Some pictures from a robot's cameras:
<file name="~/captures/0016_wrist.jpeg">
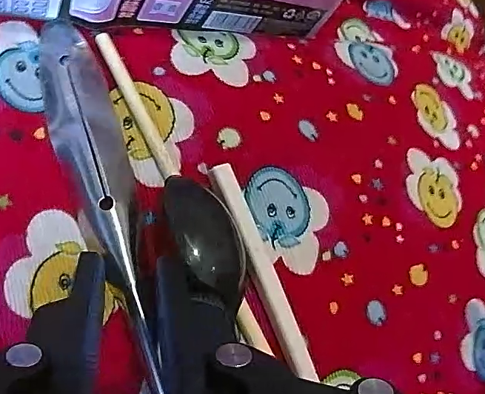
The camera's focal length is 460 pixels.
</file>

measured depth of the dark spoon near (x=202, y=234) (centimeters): 13
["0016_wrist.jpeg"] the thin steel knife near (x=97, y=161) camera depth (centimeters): 12
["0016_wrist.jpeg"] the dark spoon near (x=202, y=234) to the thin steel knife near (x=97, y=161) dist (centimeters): 4
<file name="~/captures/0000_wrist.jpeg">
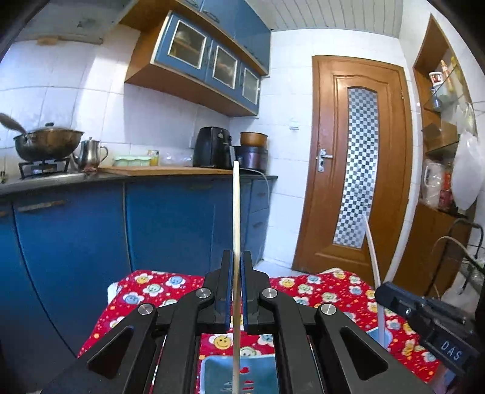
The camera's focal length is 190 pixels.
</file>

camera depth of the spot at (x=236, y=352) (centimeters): 10
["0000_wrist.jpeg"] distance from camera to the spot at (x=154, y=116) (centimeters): 102
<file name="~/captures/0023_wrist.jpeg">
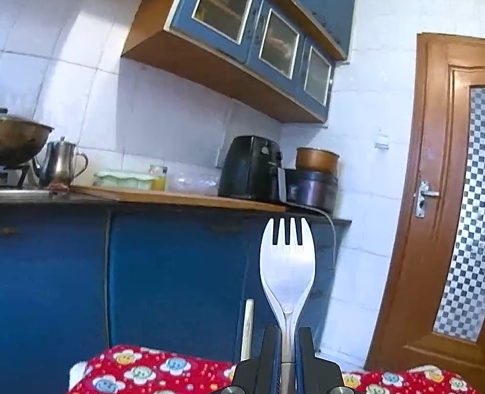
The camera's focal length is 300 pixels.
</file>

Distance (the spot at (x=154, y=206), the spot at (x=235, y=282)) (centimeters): 39
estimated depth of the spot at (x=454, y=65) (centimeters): 118
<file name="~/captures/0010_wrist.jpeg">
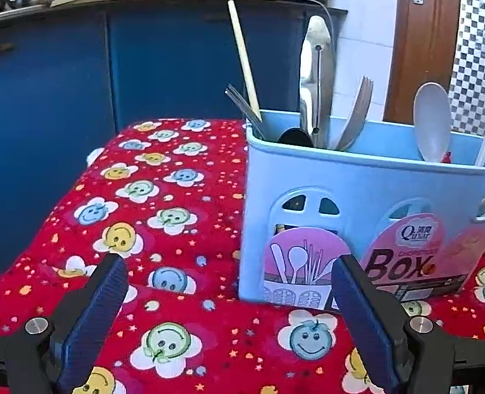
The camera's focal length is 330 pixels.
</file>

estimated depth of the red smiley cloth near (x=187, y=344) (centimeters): 18
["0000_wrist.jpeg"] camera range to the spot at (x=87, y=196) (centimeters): 40
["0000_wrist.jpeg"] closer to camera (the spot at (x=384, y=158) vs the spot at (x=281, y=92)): spot at (x=384, y=158)
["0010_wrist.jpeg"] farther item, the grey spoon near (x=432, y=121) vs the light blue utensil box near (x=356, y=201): grey spoon
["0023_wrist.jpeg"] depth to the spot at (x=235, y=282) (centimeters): 91
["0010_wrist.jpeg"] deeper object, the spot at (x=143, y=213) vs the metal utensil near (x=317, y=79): spot at (x=143, y=213)
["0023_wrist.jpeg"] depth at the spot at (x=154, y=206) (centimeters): 66
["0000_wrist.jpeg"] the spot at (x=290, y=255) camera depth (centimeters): 158
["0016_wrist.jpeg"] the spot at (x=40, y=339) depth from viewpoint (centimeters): 8
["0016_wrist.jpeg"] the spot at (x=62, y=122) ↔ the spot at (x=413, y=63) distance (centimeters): 19
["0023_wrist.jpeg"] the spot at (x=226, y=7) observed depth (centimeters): 98
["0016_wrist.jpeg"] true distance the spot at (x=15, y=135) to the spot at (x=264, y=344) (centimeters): 10
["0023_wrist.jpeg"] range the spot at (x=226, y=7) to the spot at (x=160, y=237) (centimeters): 88
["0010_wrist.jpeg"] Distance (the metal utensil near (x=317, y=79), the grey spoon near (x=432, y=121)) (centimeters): 9
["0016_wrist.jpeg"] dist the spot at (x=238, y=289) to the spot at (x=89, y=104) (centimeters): 7
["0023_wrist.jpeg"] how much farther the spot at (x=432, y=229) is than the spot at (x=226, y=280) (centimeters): 32
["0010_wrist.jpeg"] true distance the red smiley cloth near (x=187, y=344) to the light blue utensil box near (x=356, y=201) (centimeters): 13
